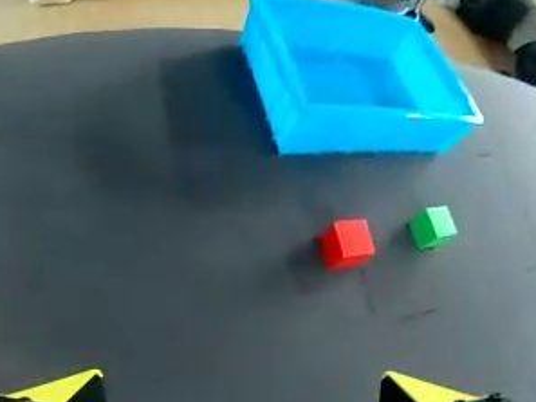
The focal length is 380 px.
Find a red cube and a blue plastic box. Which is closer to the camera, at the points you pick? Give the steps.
Red cube: at (345, 244), depth ≈ 28.2 cm
Blue plastic box: at (354, 78), depth ≈ 39.8 cm
Compare the depths: 28.2 < 39.8
Answer: red cube
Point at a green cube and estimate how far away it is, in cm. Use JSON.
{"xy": [434, 226], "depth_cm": 30.8}
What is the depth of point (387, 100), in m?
0.400
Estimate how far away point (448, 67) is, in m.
0.354
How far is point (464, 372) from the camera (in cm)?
29.3
